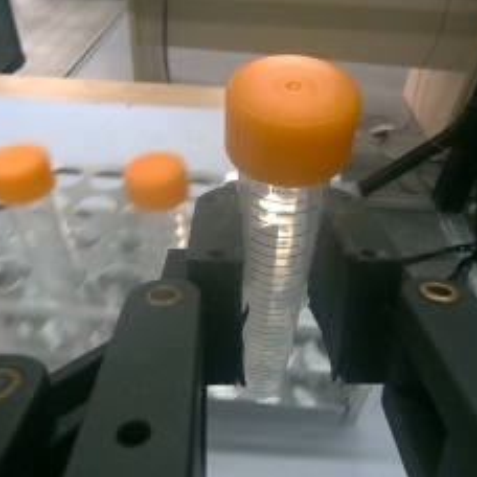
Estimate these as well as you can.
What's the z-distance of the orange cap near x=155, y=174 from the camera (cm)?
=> 14.7 cm
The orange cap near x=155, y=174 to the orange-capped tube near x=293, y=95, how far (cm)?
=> 9.4 cm
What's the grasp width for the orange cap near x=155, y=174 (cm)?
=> 2.0 cm
